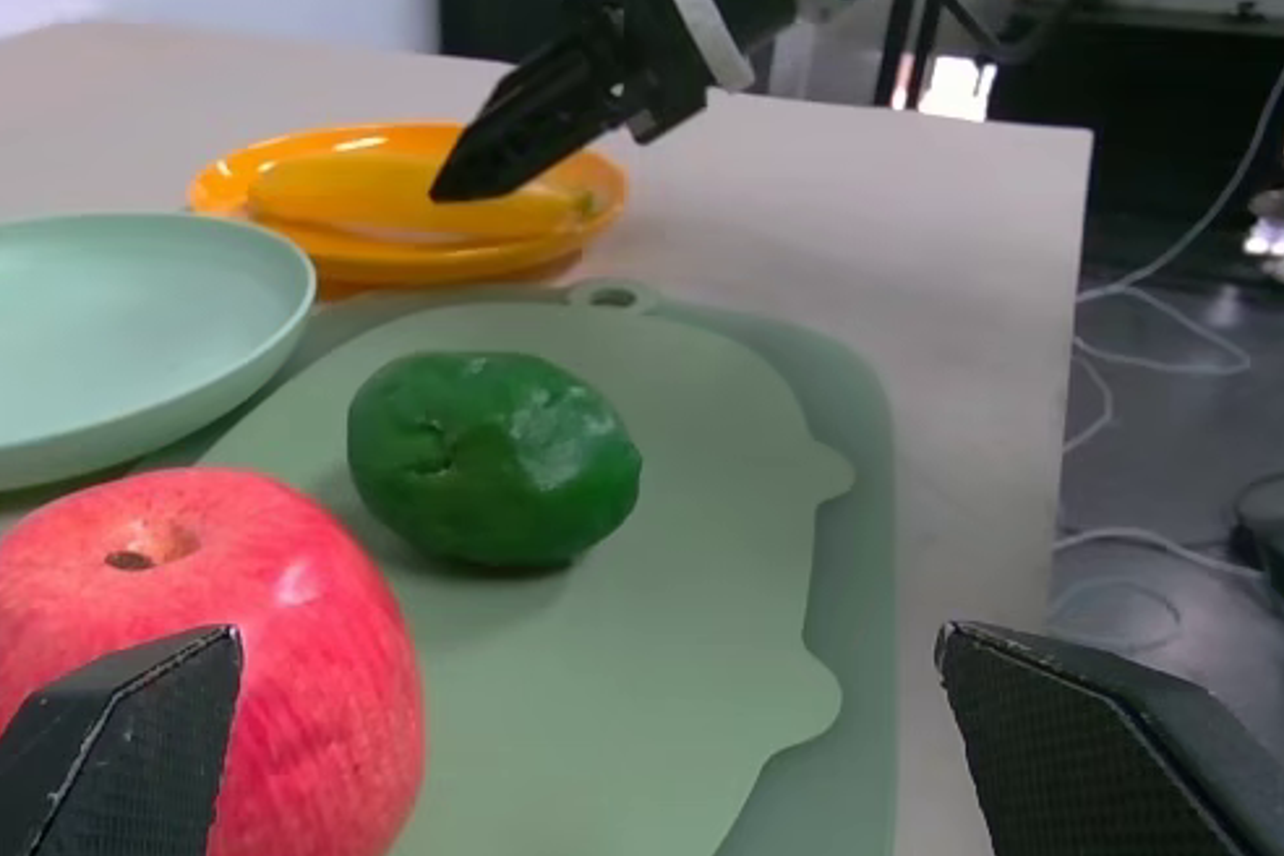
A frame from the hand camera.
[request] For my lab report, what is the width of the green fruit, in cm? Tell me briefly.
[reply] Something like 7.0 centimeters.
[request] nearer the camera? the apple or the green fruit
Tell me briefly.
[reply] The apple is closer to the camera.
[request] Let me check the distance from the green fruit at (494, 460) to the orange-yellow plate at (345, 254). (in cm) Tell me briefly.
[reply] I get 19.5 centimeters.
